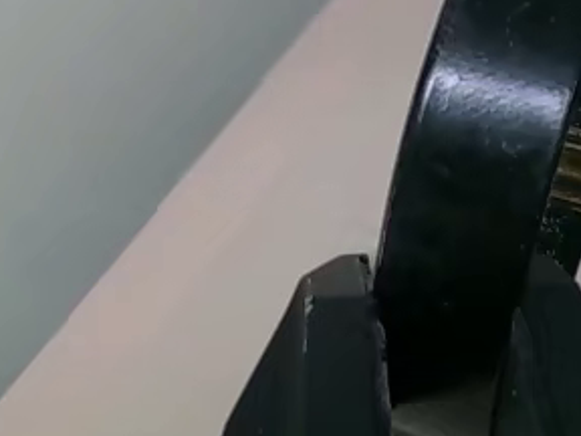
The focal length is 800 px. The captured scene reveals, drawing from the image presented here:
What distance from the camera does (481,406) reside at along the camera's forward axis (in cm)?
8.2

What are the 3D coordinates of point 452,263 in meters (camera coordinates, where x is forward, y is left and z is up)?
(0.078, -0.016, -0.005)

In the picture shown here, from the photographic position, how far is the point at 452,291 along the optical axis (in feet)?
0.259

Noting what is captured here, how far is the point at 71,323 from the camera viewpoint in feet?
1.980

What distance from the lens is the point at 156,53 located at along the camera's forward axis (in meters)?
0.901

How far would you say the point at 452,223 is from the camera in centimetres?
7.8

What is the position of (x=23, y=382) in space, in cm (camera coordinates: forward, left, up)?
(58.8, 19.2, -11.9)

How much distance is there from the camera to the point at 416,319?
8.1 centimetres

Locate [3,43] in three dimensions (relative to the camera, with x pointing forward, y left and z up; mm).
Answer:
(819, 293, 179)

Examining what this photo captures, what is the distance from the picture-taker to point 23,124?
829 millimetres

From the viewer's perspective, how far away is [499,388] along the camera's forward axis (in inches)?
3.09

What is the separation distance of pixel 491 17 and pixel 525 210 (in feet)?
0.065

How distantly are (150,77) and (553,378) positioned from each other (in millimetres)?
864

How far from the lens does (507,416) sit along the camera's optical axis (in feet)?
0.244

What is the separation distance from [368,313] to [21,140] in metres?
0.807
